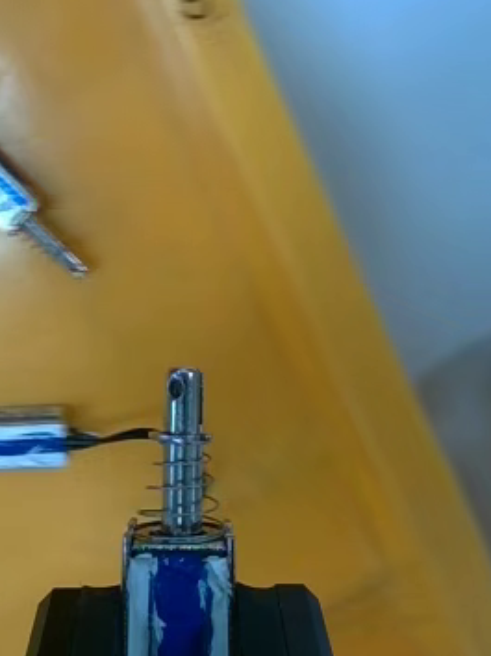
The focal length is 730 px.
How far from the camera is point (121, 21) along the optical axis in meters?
0.211

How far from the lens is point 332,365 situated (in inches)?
7.25

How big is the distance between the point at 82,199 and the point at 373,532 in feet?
0.507

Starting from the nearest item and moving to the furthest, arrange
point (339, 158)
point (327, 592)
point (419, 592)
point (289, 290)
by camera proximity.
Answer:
point (289, 290) → point (419, 592) → point (339, 158) → point (327, 592)

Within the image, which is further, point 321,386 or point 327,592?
point 327,592

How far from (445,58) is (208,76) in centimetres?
11.0

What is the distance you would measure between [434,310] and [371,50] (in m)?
0.089

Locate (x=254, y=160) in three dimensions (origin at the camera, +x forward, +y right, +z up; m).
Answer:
(0.167, 0.002, 0.039)

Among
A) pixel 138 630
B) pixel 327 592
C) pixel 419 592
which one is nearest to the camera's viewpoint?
pixel 138 630

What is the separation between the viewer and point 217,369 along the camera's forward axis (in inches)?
9.63

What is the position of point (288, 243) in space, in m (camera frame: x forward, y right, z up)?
(0.173, 0.010, 0.020)

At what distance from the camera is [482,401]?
266 mm

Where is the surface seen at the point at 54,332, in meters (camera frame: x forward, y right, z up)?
(0.232, -0.062, -0.001)

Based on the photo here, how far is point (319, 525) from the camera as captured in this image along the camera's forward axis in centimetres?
26.6

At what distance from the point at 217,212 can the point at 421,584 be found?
0.399ft

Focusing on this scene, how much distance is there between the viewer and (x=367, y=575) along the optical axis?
0.274 m

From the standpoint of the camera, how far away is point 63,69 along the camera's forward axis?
0.697 ft

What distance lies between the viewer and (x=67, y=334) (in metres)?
0.233

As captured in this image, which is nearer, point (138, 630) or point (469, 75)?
point (138, 630)

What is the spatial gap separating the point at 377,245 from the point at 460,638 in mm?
118

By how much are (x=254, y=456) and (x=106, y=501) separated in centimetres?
5.3

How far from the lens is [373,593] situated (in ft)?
0.896

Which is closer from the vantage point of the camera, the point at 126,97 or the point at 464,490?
the point at 126,97
